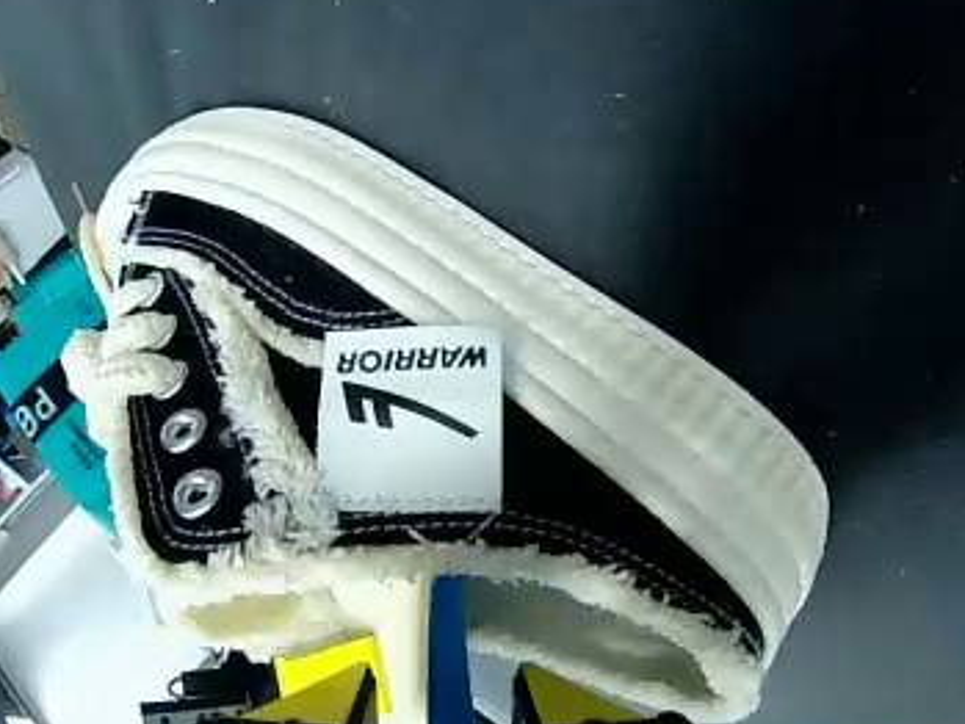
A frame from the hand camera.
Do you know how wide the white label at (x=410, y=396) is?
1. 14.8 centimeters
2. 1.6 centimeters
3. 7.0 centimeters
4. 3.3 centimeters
4
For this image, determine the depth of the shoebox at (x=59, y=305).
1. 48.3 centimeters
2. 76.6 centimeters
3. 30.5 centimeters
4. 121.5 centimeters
1
